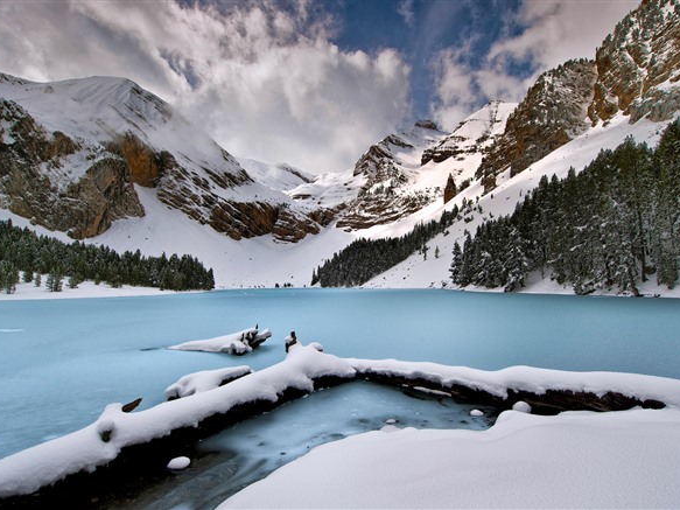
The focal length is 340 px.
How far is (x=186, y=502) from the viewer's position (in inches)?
197

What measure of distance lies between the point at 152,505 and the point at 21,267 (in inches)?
3726

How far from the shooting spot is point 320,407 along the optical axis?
371 inches

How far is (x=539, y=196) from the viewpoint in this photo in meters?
69.3

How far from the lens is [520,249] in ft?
201

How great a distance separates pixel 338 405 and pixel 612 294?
5027 cm

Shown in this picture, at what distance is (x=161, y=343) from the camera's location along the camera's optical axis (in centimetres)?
1996

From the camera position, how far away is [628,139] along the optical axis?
5871cm

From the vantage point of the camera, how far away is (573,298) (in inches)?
1778

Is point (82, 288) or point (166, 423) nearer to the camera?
point (166, 423)

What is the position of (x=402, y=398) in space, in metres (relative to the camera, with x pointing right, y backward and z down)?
(1.82, -10.12, 4.25)

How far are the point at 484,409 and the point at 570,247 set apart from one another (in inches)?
2063

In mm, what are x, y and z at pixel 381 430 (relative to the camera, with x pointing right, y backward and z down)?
(845, -7121, 3666)

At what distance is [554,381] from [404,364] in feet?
13.8

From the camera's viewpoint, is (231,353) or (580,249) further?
(580,249)

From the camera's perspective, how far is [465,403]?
31.4 ft

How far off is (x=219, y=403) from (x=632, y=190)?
2153 inches

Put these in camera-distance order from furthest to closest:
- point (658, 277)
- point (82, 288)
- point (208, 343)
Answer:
point (82, 288)
point (658, 277)
point (208, 343)

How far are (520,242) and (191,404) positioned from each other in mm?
64315

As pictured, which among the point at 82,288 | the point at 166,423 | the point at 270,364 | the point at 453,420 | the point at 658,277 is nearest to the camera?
the point at 166,423

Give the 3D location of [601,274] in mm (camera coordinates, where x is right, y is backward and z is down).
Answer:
(34056, -46667, 2612)

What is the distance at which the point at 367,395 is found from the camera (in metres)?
10.5

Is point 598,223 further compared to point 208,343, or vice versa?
point 598,223
